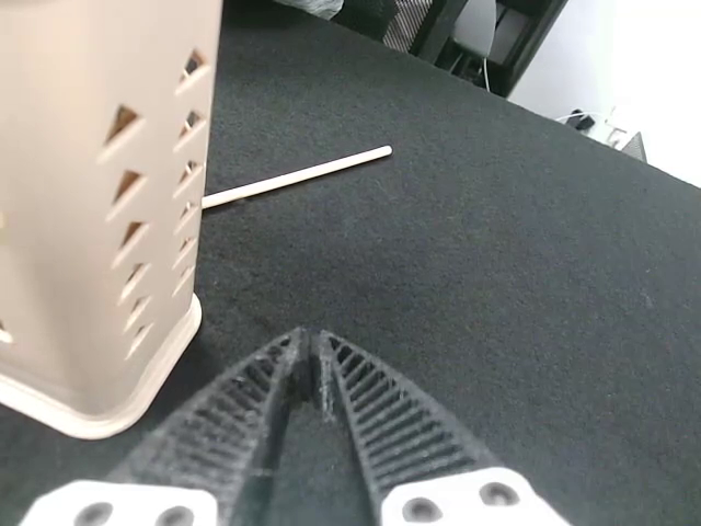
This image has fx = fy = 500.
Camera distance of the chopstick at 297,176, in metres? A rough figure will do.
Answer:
About 0.28 m.
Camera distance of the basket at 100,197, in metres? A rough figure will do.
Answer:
About 0.10 m.
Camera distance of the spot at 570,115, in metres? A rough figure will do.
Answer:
About 1.48 m.
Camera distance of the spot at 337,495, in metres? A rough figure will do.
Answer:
About 0.18 m.
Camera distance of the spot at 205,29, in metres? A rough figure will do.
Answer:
About 0.11 m.
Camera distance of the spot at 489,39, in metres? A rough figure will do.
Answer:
About 0.77 m.
